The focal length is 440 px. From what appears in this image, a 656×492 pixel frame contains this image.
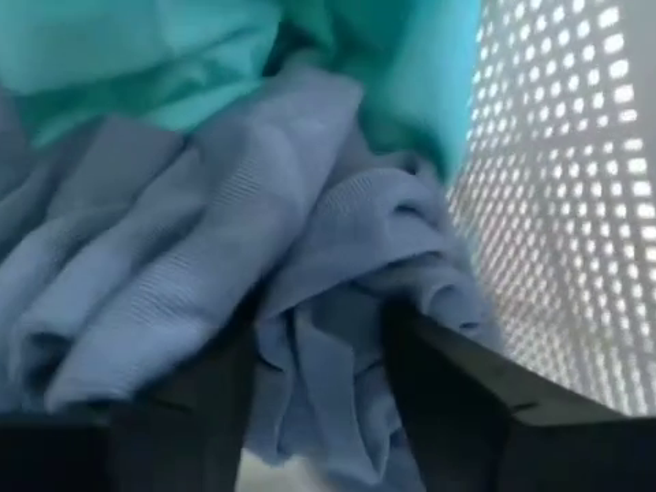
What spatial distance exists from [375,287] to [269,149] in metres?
0.038

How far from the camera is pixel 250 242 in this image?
3.42 inches

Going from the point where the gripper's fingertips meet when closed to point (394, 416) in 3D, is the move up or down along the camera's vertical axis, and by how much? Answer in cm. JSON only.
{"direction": "down", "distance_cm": 2.1}

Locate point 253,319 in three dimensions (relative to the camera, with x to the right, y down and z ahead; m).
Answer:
(-0.016, 0.015, 0.092)

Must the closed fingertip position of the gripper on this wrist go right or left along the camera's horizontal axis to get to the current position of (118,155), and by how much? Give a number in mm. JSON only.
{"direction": "left", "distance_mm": 54}

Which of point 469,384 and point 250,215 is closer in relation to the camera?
point 469,384

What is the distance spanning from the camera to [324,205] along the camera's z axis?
9.9 centimetres

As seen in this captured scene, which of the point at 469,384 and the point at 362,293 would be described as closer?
the point at 469,384

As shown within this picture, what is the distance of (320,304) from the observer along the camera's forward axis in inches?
3.96

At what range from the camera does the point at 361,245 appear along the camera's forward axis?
9.4cm

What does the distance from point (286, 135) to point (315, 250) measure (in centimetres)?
2.7

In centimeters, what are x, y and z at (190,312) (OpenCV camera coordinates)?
(-2.5, 1.2, 7.7)

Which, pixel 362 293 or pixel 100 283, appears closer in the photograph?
pixel 100 283

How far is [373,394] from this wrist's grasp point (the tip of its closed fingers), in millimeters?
21

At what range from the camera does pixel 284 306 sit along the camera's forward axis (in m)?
0.091

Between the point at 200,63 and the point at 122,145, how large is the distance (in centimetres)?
3.4

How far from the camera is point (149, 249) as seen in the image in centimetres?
8.7

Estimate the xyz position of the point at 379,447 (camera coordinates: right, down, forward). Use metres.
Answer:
(0.011, 0.046, 0.102)

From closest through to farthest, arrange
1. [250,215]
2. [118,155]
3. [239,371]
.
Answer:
[239,371] < [250,215] < [118,155]

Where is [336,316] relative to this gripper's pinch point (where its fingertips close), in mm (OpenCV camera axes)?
(3, -2, -9)

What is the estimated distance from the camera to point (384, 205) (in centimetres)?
9.7

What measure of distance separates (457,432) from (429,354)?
1.3 centimetres

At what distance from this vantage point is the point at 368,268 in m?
0.093

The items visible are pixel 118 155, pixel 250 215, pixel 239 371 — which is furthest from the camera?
pixel 118 155

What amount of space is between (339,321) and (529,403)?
4.7cm

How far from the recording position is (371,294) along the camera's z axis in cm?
10.2

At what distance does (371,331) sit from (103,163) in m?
0.080
